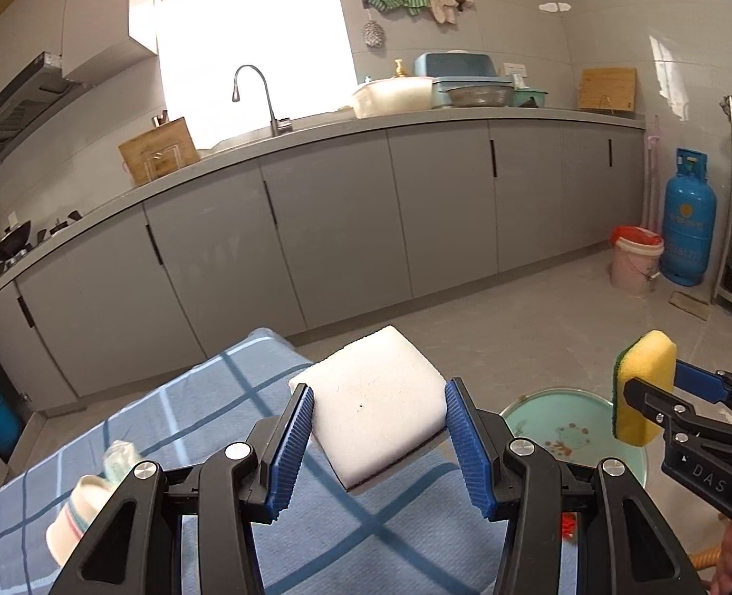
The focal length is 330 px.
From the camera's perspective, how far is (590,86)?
1397 mm

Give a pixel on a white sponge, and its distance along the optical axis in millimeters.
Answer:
(375, 401), 117 millimeters

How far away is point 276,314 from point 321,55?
1257mm

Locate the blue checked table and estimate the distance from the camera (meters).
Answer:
(253, 393), 0.346 meters

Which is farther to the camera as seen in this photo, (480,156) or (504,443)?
(480,156)

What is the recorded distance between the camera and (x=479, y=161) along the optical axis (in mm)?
1108

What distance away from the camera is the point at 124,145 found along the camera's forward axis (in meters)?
1.06

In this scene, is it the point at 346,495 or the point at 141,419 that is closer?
the point at 346,495

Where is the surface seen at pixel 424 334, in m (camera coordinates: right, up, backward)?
(0.219, -0.139, -1.208)

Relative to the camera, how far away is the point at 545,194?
1.24 metres

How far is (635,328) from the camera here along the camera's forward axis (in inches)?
37.12

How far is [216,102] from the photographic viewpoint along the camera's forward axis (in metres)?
1.24

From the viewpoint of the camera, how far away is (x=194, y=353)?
1.15 m

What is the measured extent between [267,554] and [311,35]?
1812 mm

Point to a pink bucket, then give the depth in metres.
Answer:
(636,261), 1.018 metres

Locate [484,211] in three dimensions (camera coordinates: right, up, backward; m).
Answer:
(0.469, 0.343, -1.204)

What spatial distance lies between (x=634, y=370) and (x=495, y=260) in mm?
1258

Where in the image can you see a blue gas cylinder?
(689, 224)

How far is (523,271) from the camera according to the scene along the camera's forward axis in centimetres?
139.9

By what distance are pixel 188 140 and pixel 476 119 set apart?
1220 mm

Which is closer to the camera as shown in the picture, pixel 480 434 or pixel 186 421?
pixel 480 434
